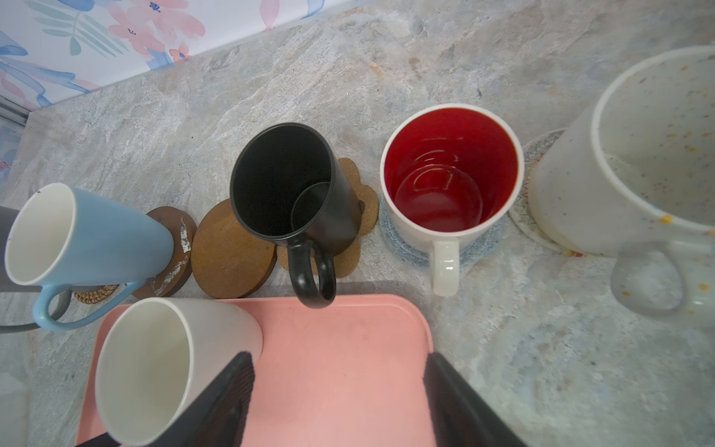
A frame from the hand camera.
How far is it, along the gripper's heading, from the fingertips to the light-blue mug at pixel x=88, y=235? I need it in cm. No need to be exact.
Close to 13cm.
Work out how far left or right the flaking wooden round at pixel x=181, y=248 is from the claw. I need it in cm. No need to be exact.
I'd say 18cm to the left.
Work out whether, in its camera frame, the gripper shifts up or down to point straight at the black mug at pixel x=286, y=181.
Looks like up.
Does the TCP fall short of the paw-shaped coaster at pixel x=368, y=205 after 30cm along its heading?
no
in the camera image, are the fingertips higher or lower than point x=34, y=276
The fingertips are lower in the camera image.
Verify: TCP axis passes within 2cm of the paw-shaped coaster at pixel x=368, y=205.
no
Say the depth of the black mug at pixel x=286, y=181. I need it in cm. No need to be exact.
About 24cm.
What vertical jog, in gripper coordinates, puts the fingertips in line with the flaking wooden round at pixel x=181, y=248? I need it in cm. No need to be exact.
Move 7cm down.
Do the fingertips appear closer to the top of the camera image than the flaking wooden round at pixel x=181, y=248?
No.
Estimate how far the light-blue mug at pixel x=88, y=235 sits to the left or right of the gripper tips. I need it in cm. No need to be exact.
Estimate: 21cm to the left.
